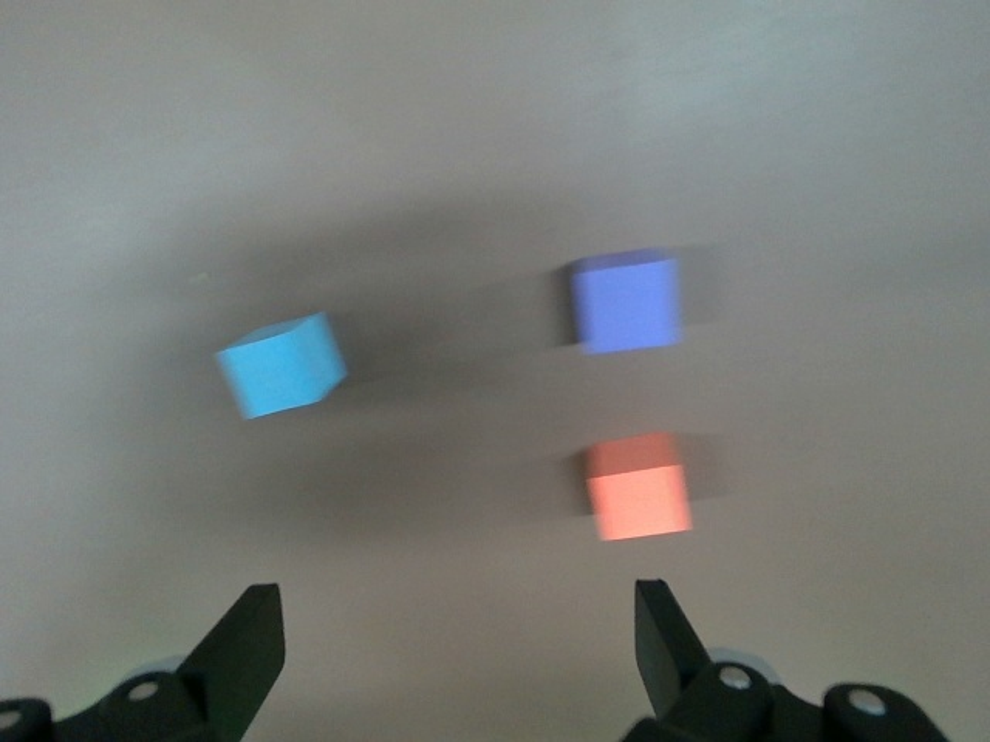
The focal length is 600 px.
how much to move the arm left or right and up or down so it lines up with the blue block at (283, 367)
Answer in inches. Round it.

left by 6, up by 1

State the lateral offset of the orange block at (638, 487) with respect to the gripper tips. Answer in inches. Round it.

right by 5

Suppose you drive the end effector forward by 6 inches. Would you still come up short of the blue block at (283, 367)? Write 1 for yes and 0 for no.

1

